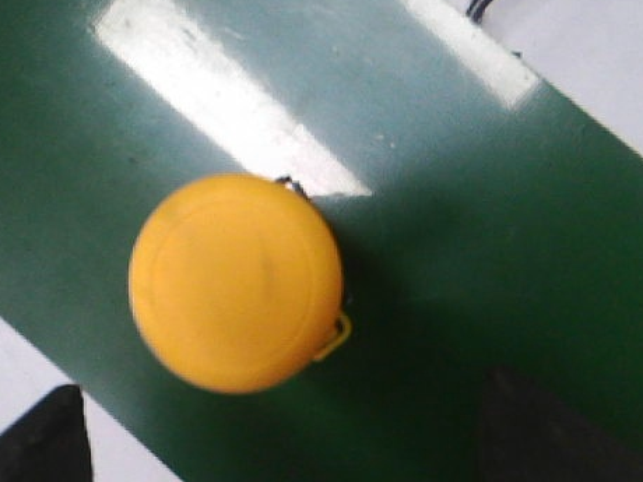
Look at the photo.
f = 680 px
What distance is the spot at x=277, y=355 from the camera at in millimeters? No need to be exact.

around 111 millimeters

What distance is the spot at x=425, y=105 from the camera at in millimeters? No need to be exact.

around 176 millimeters

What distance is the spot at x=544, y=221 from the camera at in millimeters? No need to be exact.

around 176 millimeters

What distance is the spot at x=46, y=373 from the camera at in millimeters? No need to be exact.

around 256 millimeters

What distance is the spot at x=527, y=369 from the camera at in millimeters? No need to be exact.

around 178 millimeters

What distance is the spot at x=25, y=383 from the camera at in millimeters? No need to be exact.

around 257 millimeters

